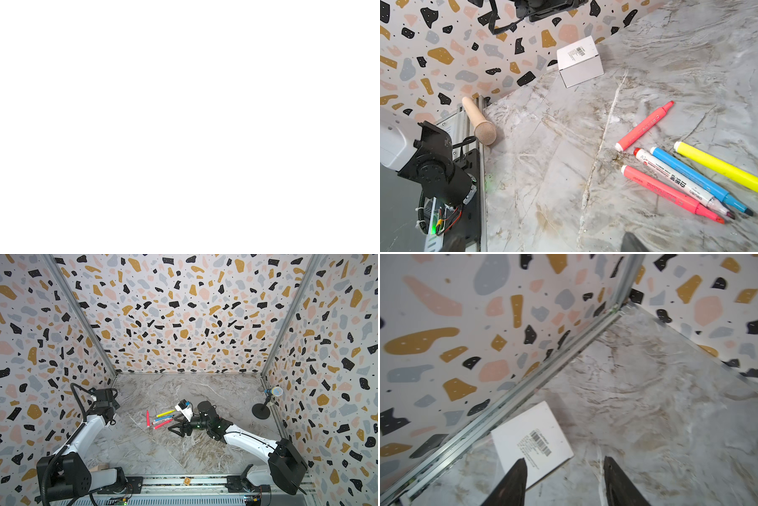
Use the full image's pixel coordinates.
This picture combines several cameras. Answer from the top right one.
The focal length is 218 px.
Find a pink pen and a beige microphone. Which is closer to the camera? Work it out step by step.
Pink pen: pixel (645, 126), depth ≈ 35.3 cm
Beige microphone: pixel (480, 126), depth ≈ 48.4 cm
Depths: 35.3 < 48.4
Answer: pink pen
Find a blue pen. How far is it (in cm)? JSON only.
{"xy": [701, 179], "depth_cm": 26.8}
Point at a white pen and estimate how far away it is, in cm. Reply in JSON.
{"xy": [681, 183], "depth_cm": 27.4}
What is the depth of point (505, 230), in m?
0.351
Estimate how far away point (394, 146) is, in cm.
31.2
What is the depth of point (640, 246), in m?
0.083
